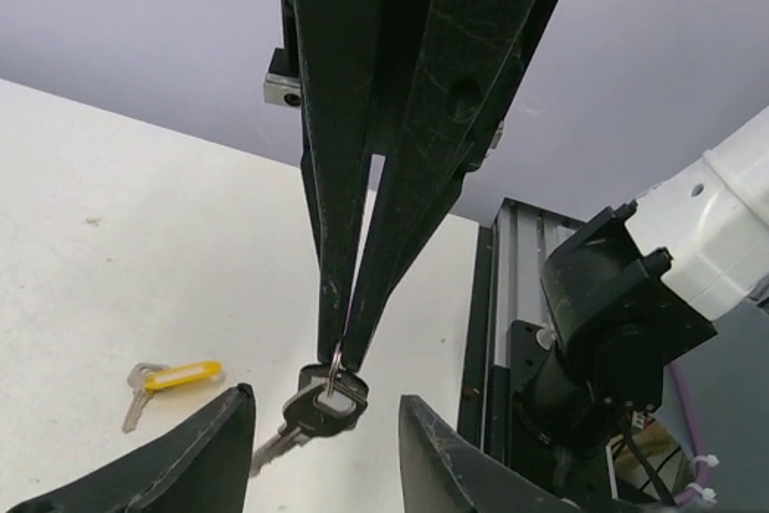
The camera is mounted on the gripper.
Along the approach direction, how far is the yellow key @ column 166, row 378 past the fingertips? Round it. About 12 centimeters, forward only.
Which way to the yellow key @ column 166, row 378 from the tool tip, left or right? Left, as far as I can tell.
